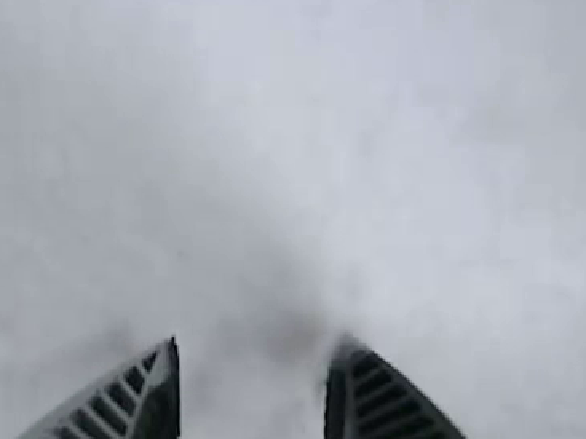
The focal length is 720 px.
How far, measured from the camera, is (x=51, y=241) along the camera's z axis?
10.5 cm

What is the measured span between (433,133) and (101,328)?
0.058 metres

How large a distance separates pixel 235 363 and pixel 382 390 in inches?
0.89

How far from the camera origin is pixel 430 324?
0.116m

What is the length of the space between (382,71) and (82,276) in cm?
5.4

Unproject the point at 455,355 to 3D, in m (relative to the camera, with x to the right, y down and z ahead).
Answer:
(0.025, 0.021, 0.117)

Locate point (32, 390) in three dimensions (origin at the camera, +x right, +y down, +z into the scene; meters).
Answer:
(-0.041, 0.027, 0.110)

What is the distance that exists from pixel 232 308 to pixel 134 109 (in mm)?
34

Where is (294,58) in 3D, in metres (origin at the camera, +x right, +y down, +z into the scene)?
(0.000, -0.023, 0.104)

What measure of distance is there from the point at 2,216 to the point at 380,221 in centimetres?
5.6

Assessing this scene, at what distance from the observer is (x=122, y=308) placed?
0.109 meters

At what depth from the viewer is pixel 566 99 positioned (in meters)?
0.111

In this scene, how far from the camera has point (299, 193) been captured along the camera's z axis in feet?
0.356

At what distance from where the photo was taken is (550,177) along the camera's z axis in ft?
0.370

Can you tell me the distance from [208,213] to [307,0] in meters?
0.033

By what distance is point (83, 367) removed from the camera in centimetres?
11.0

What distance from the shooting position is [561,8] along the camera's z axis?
108mm

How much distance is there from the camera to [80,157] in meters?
0.103
